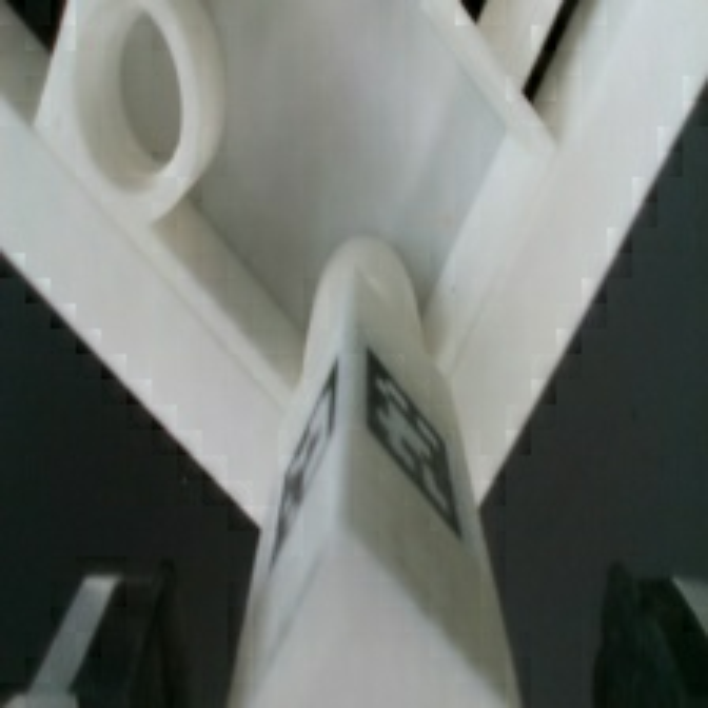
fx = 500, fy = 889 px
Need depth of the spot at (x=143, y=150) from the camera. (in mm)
The depth is 140 millimeters.
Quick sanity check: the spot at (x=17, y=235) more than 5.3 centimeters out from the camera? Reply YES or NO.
YES.
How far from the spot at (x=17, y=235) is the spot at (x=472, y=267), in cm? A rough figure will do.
Roughly 11 centimeters.
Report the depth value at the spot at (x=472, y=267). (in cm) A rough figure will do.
Maybe 13 centimeters.
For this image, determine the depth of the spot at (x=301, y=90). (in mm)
The camera is 140 millimeters from the spot at (x=301, y=90).
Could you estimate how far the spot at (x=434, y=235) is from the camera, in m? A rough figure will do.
I'd estimate 0.15 meters.
